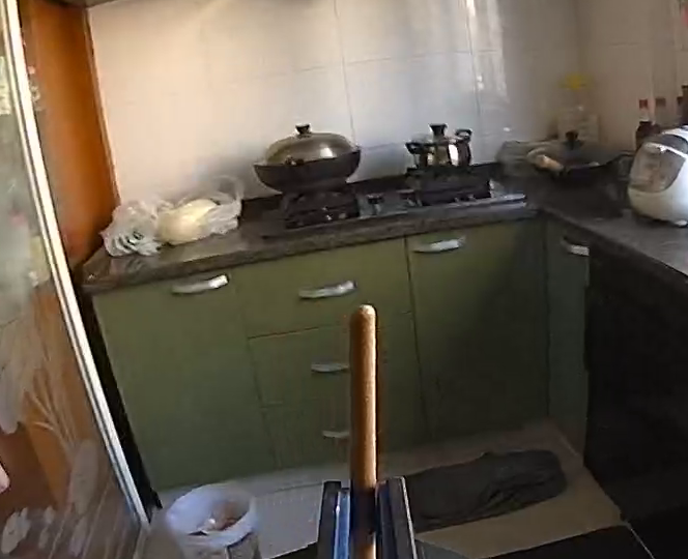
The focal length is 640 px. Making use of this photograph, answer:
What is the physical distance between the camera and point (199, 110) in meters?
2.089

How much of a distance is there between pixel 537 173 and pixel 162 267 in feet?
3.996

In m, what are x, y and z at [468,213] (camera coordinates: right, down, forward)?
(0.338, -0.183, 1.718)

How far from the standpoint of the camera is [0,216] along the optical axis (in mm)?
1233

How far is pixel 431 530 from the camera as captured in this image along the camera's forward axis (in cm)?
164.8

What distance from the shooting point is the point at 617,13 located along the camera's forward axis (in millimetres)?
1908

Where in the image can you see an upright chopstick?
(364, 496)

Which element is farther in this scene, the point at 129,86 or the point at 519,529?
the point at 129,86

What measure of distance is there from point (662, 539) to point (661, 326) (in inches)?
20.48

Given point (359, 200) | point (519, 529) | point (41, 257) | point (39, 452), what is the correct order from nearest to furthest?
point (39, 452) → point (41, 257) → point (519, 529) → point (359, 200)

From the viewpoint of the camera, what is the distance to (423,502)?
5.828 feet

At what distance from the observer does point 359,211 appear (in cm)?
184.1

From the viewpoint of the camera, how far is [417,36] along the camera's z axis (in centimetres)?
210.5

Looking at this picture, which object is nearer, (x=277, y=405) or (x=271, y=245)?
(x=271, y=245)

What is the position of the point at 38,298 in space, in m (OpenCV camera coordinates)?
(-0.720, 0.031, 1.390)

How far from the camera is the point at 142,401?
1779mm

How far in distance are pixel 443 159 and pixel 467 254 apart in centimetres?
35.6

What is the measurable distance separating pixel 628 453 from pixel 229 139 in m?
1.581
